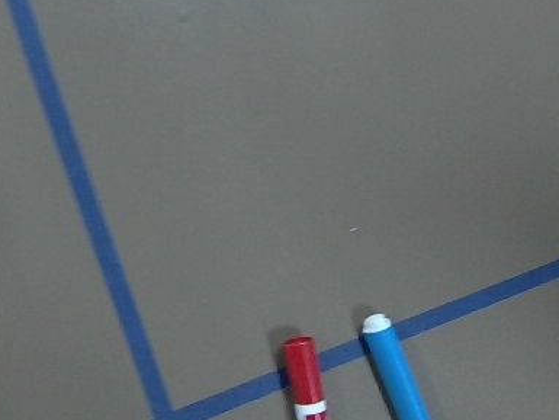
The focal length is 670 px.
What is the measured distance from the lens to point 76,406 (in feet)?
1.038

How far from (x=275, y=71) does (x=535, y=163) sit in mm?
166

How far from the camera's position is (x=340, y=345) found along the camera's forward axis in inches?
14.17

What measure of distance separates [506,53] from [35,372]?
1.015ft

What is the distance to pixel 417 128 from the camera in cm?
37.8

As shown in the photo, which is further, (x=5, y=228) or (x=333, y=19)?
(x=333, y=19)

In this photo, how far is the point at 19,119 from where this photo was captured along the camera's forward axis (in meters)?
0.311

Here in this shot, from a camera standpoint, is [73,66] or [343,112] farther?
[343,112]

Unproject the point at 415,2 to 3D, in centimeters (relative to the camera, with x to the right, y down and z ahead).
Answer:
(7.7, -11.7, 38.0)

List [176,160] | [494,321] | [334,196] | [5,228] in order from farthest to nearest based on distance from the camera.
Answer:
[494,321], [334,196], [176,160], [5,228]

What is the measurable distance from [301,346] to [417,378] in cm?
7.6

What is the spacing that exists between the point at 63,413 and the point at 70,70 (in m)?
0.163

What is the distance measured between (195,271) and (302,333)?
66 millimetres

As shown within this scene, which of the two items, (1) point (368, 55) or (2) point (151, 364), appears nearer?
(2) point (151, 364)

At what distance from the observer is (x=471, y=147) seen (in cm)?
38.8

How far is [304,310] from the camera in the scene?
1.161 ft

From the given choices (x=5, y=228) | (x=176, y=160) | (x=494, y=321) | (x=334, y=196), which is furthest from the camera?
(x=494, y=321)

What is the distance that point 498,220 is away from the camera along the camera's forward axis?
39.3 cm

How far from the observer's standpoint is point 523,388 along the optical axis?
0.394 metres

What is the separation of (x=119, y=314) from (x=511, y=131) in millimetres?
244

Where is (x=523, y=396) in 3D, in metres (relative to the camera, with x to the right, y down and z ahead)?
(0.139, 0.106, 0.394)

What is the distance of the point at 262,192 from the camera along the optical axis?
0.348 m

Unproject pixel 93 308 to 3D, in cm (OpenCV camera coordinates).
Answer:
(-8.9, 4.7, 32.0)
